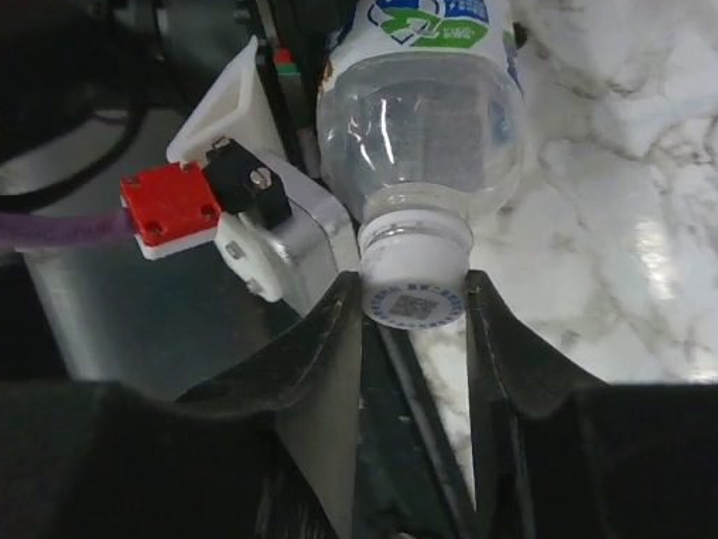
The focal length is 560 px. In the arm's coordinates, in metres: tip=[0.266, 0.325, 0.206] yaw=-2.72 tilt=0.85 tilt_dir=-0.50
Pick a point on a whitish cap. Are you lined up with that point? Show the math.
Whitish cap: at (417, 283)
Where the gripper would land if it went straight down: (417, 282)
Gap right in the image ≈ 0.008 m
Gap up in the image ≈ 0.004 m
Image right, in the arm's axes = (cos(yaw), sin(yaw)) = (cos(-2.72), sin(-2.72)) = (-0.912, -0.409)
Image up, in the arm's axes = (-sin(yaw), cos(yaw)) = (0.409, -0.912)
Move = gap right · image right + gap up · image up = 0.008 · (-0.912, -0.409) + 0.004 · (0.409, -0.912) = (-0.006, -0.007) m
Target = tip + move = (0.266, 0.325) + (-0.006, -0.007) = (0.260, 0.318) m
Length of the move = √((-0.006)² + (-0.007)²) = 0.009 m
Lined up (within 0.02 m)? 0.009 < 0.02, so yes
